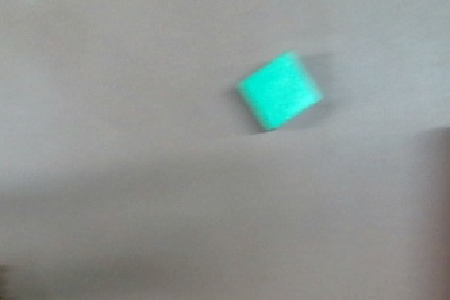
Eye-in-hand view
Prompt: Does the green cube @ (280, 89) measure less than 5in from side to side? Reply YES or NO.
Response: YES

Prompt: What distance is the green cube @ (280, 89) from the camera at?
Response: approximately 44.4cm

